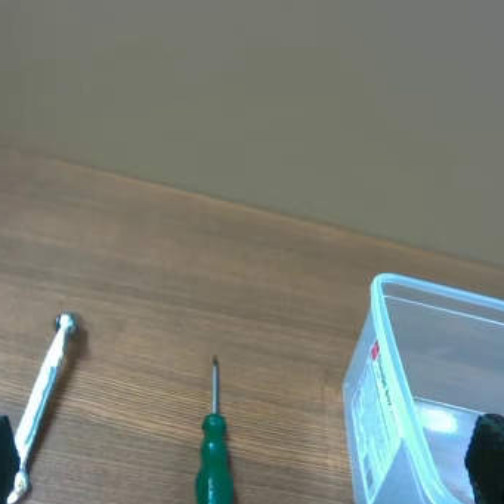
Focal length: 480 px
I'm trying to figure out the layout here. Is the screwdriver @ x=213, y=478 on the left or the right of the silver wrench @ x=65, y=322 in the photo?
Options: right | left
right
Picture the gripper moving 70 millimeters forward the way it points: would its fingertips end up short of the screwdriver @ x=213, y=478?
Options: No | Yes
Yes
